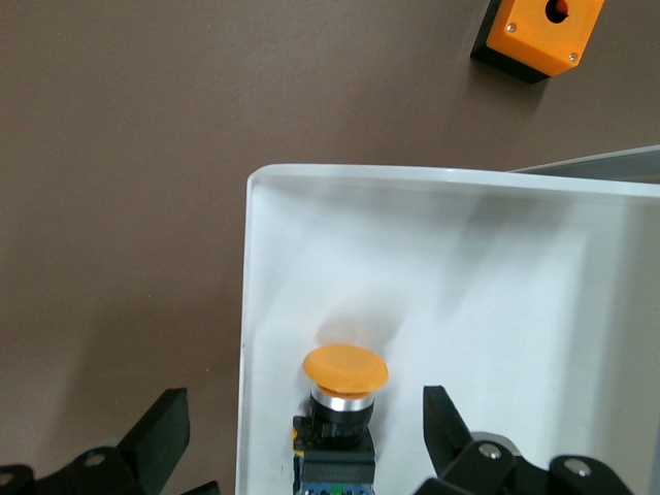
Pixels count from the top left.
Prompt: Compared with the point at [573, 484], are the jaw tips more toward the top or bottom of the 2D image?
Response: top

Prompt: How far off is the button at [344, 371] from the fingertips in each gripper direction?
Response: 0.016 meters to the right, 0.005 meters up and 0.012 meters forward

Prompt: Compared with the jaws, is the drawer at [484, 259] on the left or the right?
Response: right

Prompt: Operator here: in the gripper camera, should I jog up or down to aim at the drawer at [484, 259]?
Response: up

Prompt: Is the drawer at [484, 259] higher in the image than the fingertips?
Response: yes

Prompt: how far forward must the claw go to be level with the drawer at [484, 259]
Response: 0.043 meters

